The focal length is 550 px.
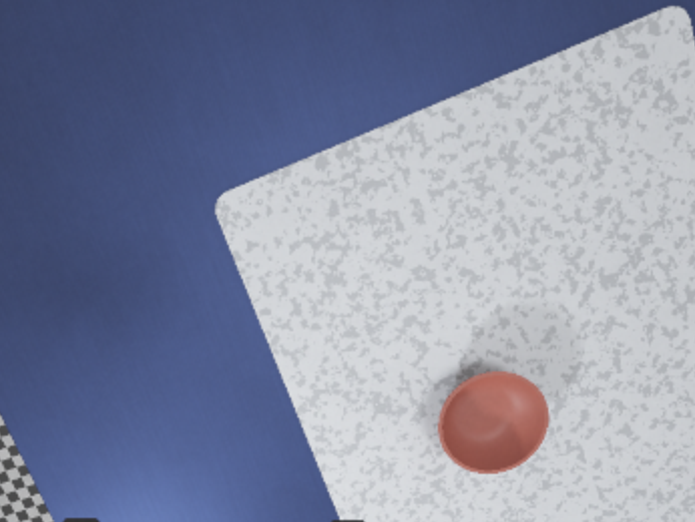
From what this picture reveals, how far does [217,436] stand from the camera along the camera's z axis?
39.7cm

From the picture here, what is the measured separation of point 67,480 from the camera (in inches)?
14.79

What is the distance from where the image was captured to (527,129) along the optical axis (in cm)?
41.6

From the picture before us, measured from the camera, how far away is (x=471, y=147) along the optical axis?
40.9 cm

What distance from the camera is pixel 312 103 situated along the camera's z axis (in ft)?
1.26

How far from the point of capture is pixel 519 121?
414 mm

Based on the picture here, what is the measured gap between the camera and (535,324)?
1.428 ft

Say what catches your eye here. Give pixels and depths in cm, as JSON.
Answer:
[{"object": "bowl", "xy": [493, 422], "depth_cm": 43.4}]

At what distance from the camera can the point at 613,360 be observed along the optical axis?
451 mm

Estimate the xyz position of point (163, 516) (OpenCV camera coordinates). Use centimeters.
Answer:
(-14.6, 20.4, 39.5)
